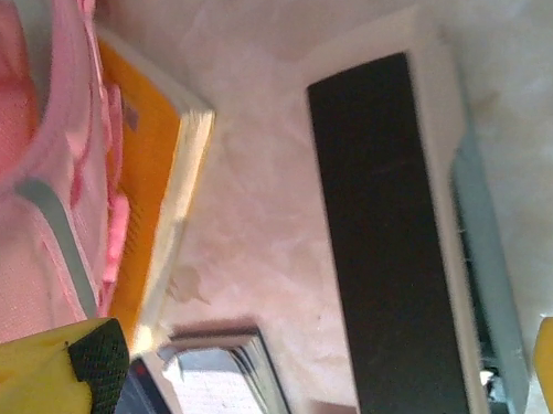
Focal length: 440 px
> How far must the fingertips go to be at the orange-covered book seen at (157, 193) (inches)?
The orange-covered book seen at (157, 193) lies roughly 7.3 inches from the fingertips.
